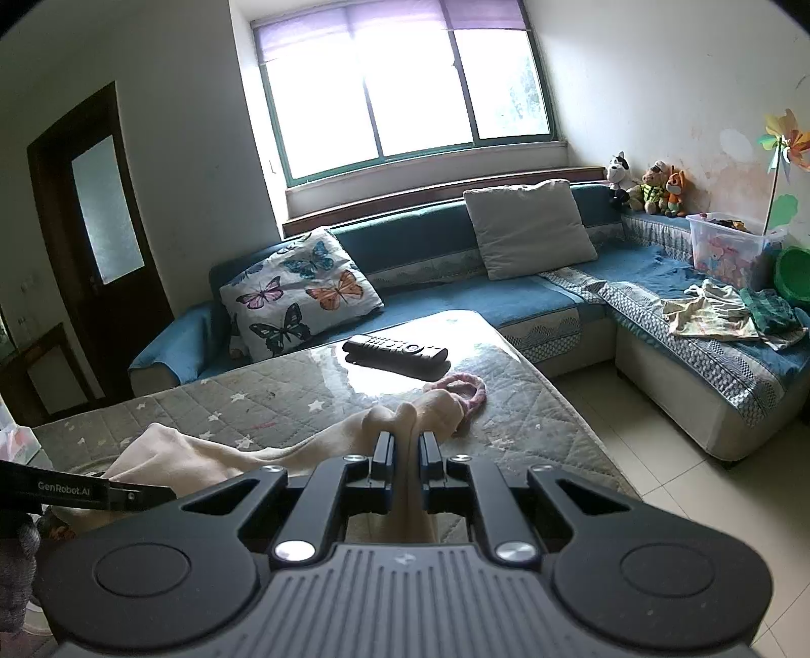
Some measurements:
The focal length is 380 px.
Does the butterfly pillow seen at (299, 293) stretch wider than 1 metre? Reply YES or NO.
=> NO
Work out how far the blue corner sofa seen at (506, 299) is from the butterfly pillow seen at (299, 293). Report lengths in m. Just the number.
=> 0.85
